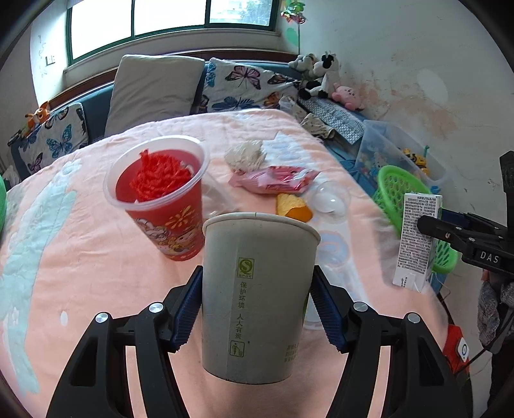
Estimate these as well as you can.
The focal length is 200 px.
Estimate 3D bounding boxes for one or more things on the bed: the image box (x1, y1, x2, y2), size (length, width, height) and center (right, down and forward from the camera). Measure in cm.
- pink snack wrapper: [229, 166, 320, 194]; [11.6, 5.7, 4.3]; [2.5, -3.6, 27.1] cm

